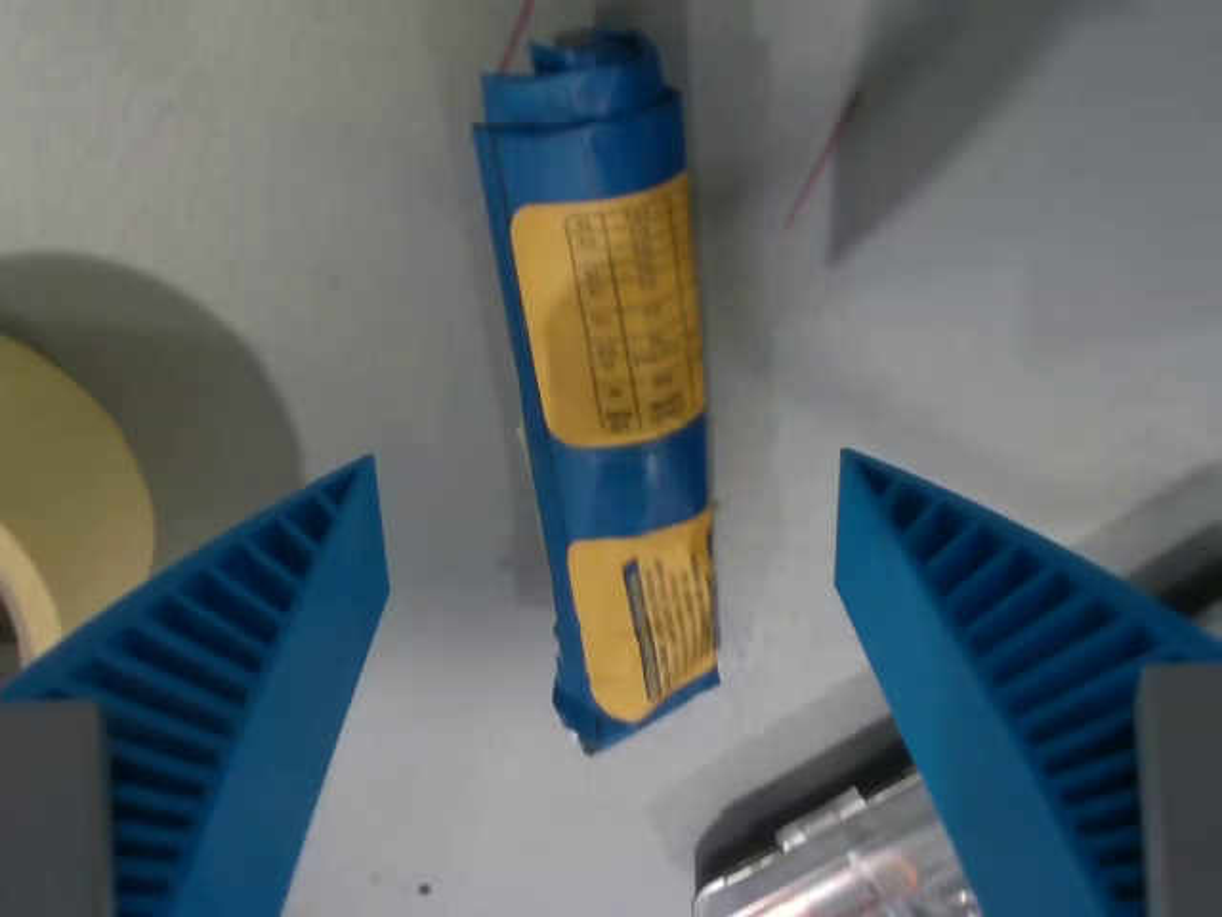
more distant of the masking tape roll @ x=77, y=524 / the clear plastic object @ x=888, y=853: the clear plastic object
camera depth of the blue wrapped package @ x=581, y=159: 207 millimeters
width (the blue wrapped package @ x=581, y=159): 38 millimeters
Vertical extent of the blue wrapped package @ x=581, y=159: 31 millimeters
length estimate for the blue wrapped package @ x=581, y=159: 146 millimeters
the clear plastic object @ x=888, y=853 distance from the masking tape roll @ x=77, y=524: 208 millimeters
